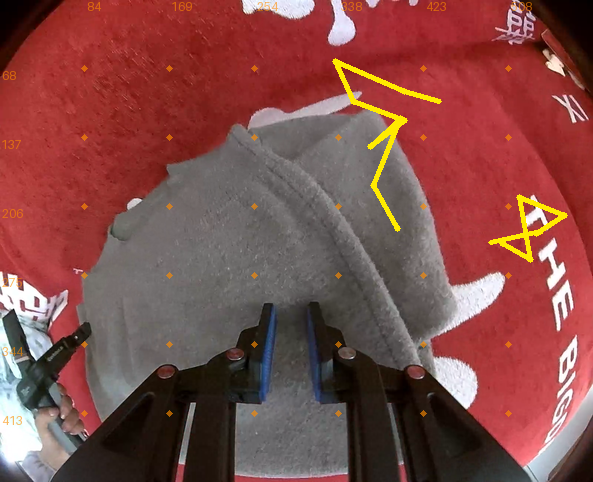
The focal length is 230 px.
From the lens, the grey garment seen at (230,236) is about 15.1 cm away.
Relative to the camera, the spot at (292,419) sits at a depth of 10.3 cm.
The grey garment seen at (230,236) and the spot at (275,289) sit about 5.0 cm from each other.
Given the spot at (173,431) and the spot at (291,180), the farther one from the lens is the spot at (291,180).
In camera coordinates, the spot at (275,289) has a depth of 12.9 cm.
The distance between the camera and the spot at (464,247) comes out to 10.2 cm.
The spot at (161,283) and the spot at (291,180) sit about 13.0 cm from each other.
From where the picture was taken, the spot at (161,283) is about 16.5 cm away.
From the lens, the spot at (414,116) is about 13.2 cm away.
